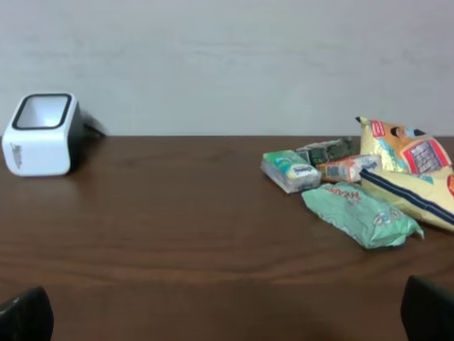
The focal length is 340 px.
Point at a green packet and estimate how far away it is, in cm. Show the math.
Position in the image: (373, 221)
Edges: (319, 187), (402, 242)
Span in the image = √((402 − 319)² + (242 − 187)²) = 100 px
Real span ≈ 10.2 cm
Depth = focal length × real span ÷ span in the image = 340 × 10.2 ÷ 100 = 34.7 cm
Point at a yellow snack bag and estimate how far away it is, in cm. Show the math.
Position in the image: (427, 195)
Edges: (416, 218), (431, 173)
Span in the image = √((431 − 416)² + (218 − 173)²) = 47 px
Real span ≈ 5.2 cm
Depth = focal length × real span ÷ span in the image = 340 × 5.2 ÷ 47 = 37.6 cm
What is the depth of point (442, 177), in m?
0.368
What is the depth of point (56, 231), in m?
0.389
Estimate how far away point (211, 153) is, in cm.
56.0
